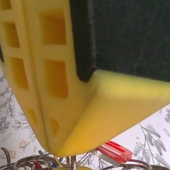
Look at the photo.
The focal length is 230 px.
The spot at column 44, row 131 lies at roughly 2.7 inches from the camera.
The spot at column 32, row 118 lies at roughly 2.8 inches from the camera.
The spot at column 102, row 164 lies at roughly 9.5 inches from the camera.
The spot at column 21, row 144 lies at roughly 10.2 inches from the camera.
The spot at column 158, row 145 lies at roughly 9.9 inches from the camera.
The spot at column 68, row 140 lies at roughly 2.4 inches from the camera.
